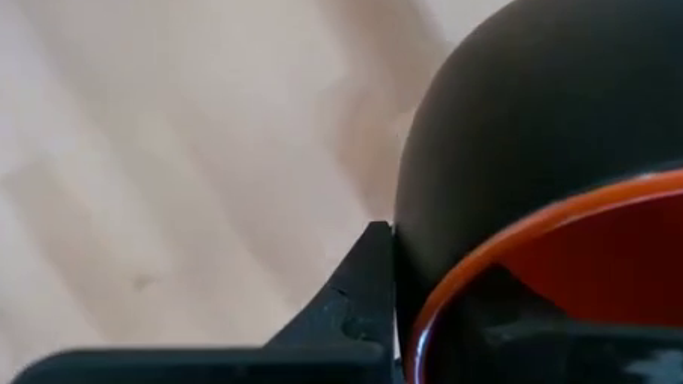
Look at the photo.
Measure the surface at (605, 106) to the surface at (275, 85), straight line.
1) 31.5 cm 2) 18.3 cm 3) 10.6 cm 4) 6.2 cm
1
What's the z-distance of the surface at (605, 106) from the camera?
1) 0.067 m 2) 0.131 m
1
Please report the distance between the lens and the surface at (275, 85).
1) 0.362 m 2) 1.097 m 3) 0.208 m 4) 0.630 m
1
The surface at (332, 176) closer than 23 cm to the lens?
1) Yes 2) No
2
